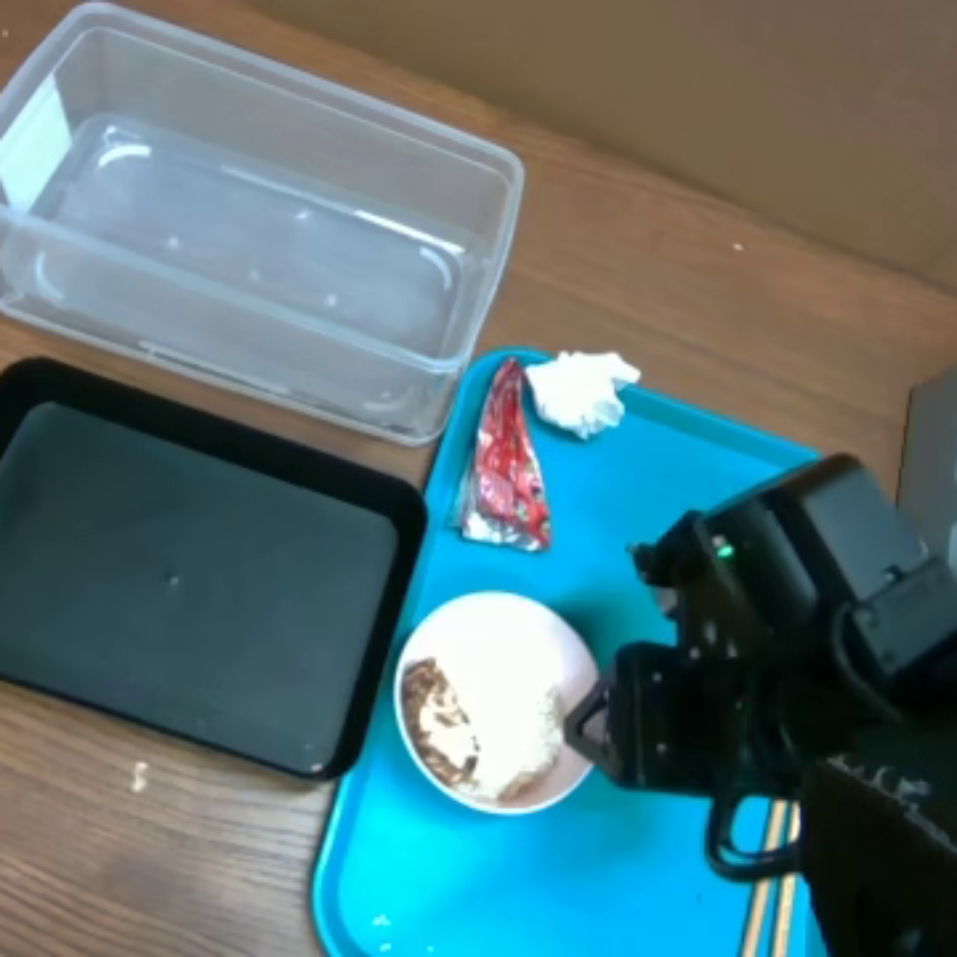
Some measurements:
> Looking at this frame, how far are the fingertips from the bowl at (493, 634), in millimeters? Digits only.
424
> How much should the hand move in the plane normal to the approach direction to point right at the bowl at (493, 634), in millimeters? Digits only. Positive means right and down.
(59, 234)
